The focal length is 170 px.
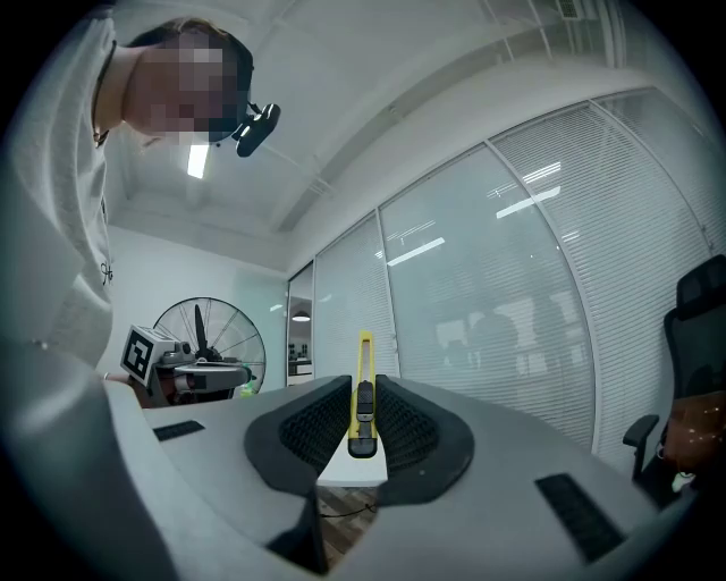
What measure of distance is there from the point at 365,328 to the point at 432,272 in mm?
675

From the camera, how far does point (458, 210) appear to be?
3.288 feet

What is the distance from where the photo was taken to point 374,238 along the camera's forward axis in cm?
150.6

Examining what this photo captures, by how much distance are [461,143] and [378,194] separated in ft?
2.87

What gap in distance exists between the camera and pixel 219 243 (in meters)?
2.11

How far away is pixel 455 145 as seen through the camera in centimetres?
104.4

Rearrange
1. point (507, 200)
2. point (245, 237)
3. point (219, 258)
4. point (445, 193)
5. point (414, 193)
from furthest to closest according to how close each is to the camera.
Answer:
point (245, 237) > point (219, 258) > point (414, 193) > point (445, 193) > point (507, 200)

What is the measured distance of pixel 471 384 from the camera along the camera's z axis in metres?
0.77

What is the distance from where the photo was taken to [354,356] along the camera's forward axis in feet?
4.55

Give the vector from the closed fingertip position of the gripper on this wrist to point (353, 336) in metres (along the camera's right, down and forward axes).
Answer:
(-0.097, 0.339, 1.338)

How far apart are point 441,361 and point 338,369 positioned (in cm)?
95.7

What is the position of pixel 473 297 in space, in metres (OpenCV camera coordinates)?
(0.606, 0.038, 0.866)

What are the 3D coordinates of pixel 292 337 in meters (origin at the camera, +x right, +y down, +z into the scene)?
(-1.141, 0.724, 2.496)

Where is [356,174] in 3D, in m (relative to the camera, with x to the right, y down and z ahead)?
(-0.110, -1.489, 1.929)

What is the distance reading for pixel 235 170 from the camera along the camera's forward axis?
1.76m

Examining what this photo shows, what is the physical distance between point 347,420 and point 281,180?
2923 millimetres

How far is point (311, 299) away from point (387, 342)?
55.82 inches

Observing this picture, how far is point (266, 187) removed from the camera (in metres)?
2.17

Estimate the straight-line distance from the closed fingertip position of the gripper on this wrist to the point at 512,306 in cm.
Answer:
96.7

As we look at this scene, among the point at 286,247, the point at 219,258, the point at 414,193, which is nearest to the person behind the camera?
the point at 414,193

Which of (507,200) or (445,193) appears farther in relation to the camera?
(445,193)

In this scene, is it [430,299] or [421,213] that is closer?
[430,299]

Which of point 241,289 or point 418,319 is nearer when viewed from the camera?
point 418,319

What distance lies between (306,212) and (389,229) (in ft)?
6.68

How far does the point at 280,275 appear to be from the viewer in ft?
8.87

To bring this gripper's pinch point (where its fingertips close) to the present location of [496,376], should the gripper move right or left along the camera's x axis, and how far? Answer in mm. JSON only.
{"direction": "right", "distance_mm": 676}

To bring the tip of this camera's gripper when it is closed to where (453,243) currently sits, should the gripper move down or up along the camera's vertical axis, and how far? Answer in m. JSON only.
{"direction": "up", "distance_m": 0.358}
